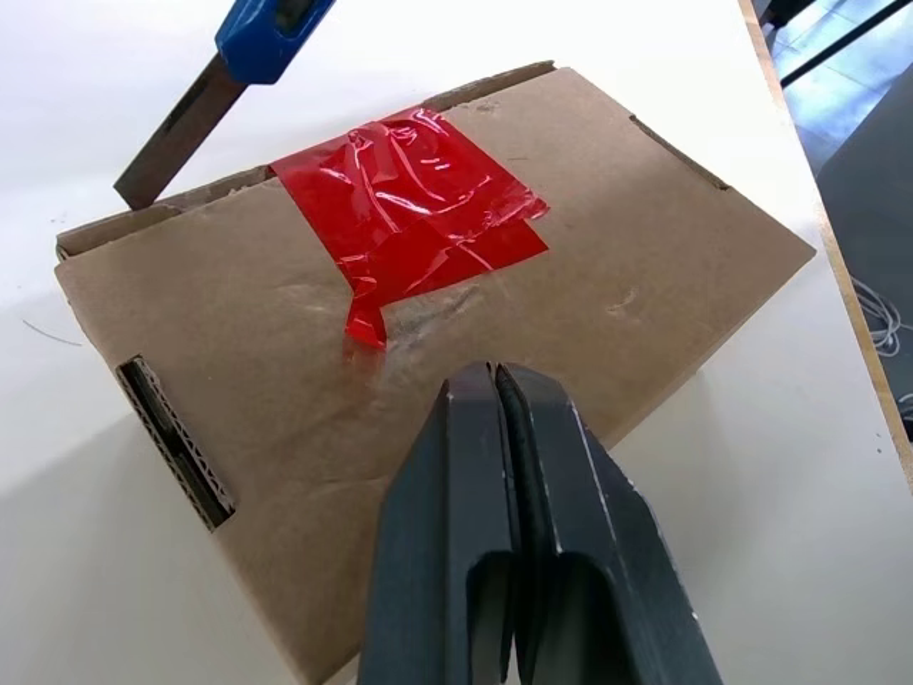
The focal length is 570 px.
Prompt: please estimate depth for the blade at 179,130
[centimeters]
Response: The blade at 179,130 sits about 12 centimeters away.

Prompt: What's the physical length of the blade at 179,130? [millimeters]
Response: I'd say 38 millimeters.

